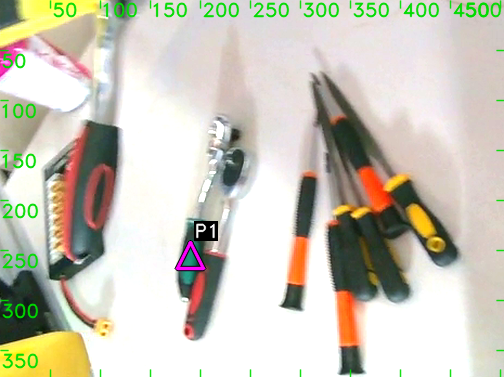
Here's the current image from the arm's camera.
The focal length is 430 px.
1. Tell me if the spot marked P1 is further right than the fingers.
no
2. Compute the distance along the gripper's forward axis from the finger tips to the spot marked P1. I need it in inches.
8.1in
